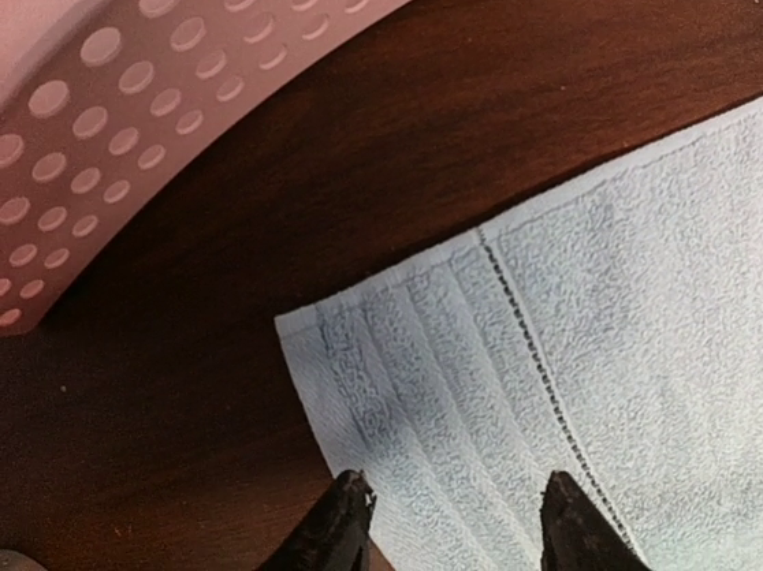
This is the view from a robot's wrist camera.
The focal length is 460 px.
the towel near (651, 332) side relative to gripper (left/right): right
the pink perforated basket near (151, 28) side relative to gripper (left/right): left
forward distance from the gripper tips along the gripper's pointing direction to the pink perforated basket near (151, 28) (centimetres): 2.0
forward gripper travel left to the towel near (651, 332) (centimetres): 5.6
